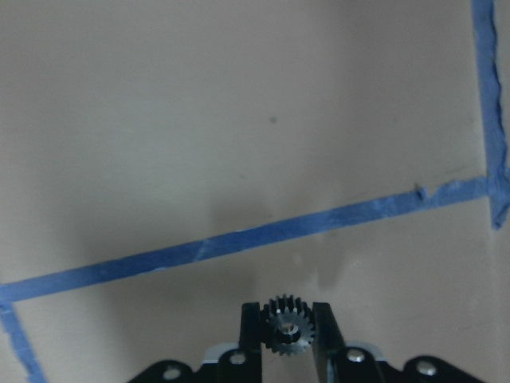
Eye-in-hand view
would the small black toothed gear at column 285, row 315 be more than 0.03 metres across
No
